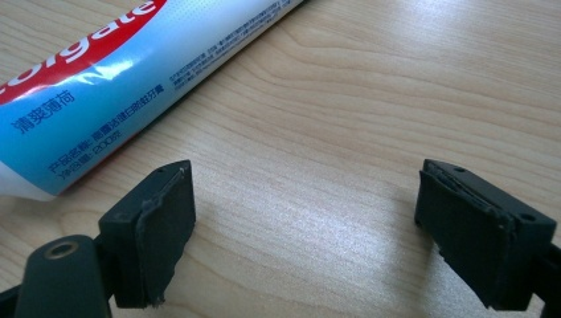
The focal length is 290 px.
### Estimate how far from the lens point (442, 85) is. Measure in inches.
5.2

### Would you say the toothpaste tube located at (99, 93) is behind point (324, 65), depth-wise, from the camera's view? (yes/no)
No.

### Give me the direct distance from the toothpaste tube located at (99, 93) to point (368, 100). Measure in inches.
4.2

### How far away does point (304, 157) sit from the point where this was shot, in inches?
4.6

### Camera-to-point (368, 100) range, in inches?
5.1

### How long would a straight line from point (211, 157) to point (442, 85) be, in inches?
4.3

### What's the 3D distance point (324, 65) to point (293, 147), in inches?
1.9

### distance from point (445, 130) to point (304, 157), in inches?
2.4

